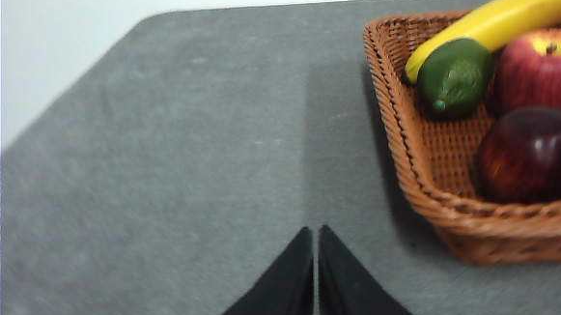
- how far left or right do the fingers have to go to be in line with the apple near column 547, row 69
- Right: 160 mm.
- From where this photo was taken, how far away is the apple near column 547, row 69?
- ~307 mm.
